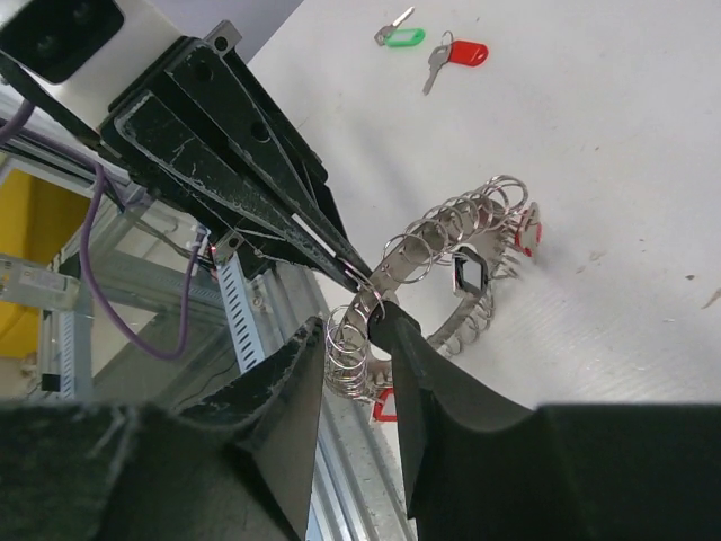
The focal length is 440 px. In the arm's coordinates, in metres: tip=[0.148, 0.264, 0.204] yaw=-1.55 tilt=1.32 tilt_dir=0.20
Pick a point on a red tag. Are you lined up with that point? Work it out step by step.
Red tag: at (466, 53)
Going straight down, the gripper lands at: (524, 387)
Error right in the image ≈ -0.011 m
Error up in the image ≈ 0.305 m
Image right, in the arm's axes = (cos(yaw), sin(yaw)) = (cos(-1.55), sin(-1.55)) = (0.021, -1.000)
Image up, in the arm's axes = (-sin(yaw), cos(yaw)) = (1.000, 0.021)
Move = error right × image right + error up × image up = -0.011 × (0.021, -1.000) + 0.305 × (1.000, 0.021) = (0.305, 0.017) m
New position = tip + move = (0.148, 0.264) + (0.305, 0.017) = (0.453, 0.281) m
Length of the move = √(0.305² + 0.017²) = 0.305 m
Lined up (within 0.02 m)? 0.305 ≥ 0.02, so no
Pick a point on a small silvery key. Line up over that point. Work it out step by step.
Small silvery key: at (389, 28)
Going straight down, the gripper lands at: (524, 387)
Error right in the image ≈ -0.093 m
Error up in the image ≈ 0.393 m
Image right, in the arm's axes = (cos(yaw), sin(yaw)) = (cos(-1.55), sin(-1.55)) = (0.021, -1.000)
Image up, in the arm's axes = (-sin(yaw), cos(yaw)) = (1.000, 0.021)
Move = error right × image right + error up × image up = -0.093 × (0.021, -1.000) + 0.393 × (1.000, 0.021) = (0.391, 0.101) m
New position = tip + move = (0.148, 0.264) + (0.391, 0.101) = (0.539, 0.365) m
Length of the move = √(0.391² + 0.101²) = 0.404 m
Lined up before the move (within 0.02 m)? 0.404 ≥ 0.02, so no
